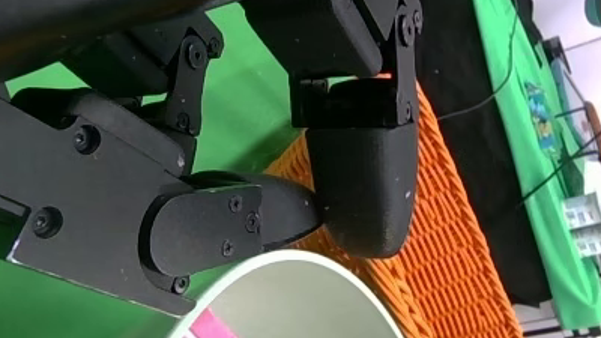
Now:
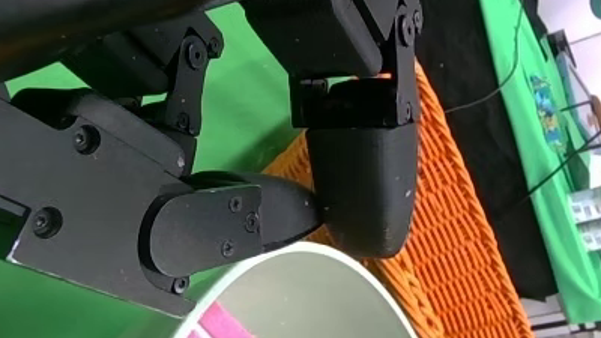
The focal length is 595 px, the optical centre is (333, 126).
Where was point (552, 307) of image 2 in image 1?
[546, 313]
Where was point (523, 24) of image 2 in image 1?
[518, 31]
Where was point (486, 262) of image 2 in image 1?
[478, 268]
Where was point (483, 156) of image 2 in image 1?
[477, 163]
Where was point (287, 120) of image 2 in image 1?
[284, 124]
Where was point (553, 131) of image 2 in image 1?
[547, 137]
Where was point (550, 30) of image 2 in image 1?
[545, 37]
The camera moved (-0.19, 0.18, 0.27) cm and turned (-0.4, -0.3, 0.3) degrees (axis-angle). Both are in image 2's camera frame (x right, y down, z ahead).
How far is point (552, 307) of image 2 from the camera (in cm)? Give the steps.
Same point in image 1: (546, 313)
Lens distortion: small
Without the rotation = (546, 313) rotated by (0.4, 0.3, -0.3) degrees = (550, 308)
Shift in x = 550 - 552 = -2 px, too small to triangulate
Depth ≈ 99.7 cm
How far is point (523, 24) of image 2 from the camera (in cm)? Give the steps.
Same point in image 1: (518, 31)
Lens distortion: small
Without the rotation = (518, 31) rotated by (0.4, 0.3, -0.3) degrees = (521, 26)
Shift in x = 521 - 523 = -2 px, too small to triangulate
Depth ≈ 105.0 cm
